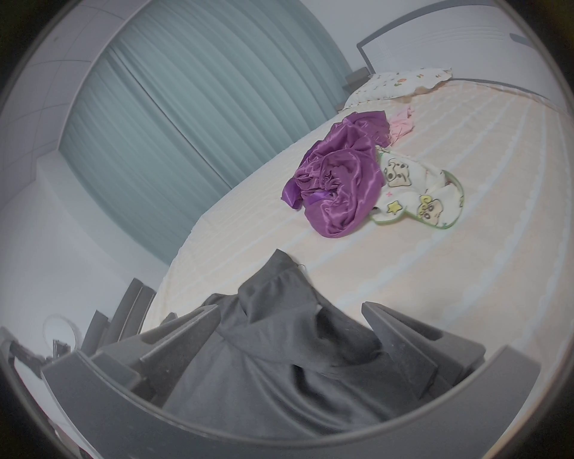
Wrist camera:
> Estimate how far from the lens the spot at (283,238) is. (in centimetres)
33 cm
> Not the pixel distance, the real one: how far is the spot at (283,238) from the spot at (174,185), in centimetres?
173 cm
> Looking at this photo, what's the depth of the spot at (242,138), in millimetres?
1301 mm
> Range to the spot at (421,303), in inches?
5 in
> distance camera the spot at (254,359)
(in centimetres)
17 cm
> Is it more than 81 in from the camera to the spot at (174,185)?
no
